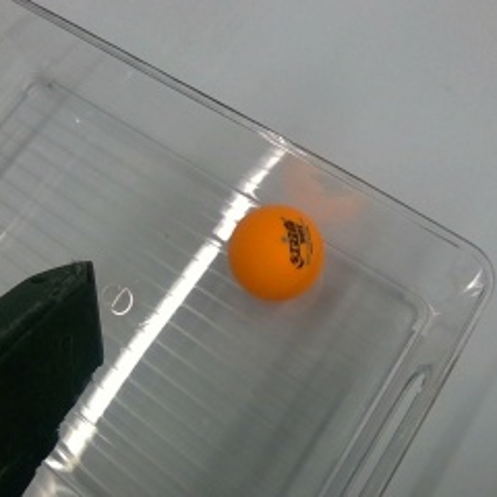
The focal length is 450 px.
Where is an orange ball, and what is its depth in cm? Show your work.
Position in the image: (274, 243)
Endpoints: (228, 252), (324, 252)
Apparent size = 324 − 228 = 96 px
Physical size ≈ 3.8 cm
Distance = focal length × physical size / apparent size = 450 × 3.8 / 96 = 17.8 cm
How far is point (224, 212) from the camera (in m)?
0.227
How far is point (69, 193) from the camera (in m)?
0.239
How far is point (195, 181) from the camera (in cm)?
23.4
